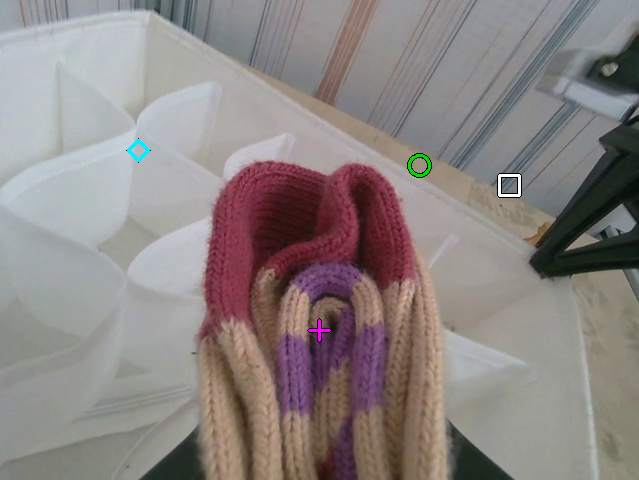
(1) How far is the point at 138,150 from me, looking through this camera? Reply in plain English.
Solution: Roughly 226 mm from the viewpoint.
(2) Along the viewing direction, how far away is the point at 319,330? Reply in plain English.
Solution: The point at 319,330 sits about 70 mm away.
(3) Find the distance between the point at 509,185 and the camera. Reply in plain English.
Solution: Maybe 580 mm.
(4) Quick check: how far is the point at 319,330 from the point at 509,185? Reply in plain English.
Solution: Looks like 595 mm.
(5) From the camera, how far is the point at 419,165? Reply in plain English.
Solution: Close to 489 mm.
